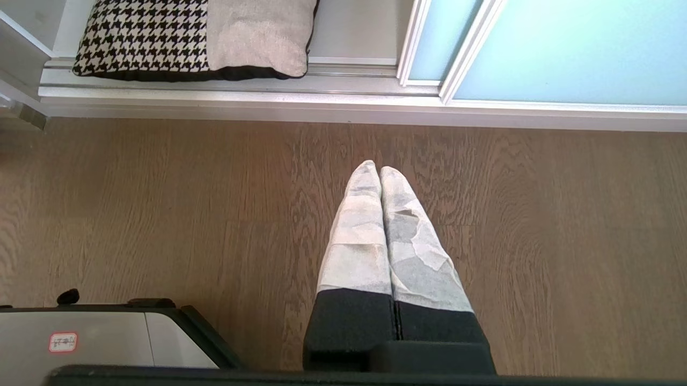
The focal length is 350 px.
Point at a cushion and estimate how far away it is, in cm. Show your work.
Position in the image: (192, 37)
Edge pixels: (79, 41), (310, 41)
Apparent span = 310 - 79 = 231 px
True span ≈ 42.7 cm
Depth = focal length · true span / apparent span = 350 · 42.7 / 231 = 64.7 cm
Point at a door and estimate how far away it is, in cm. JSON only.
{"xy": [569, 48], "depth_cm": 55.6}
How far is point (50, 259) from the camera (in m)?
0.710
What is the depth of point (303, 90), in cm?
73.2
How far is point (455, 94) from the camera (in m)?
0.694
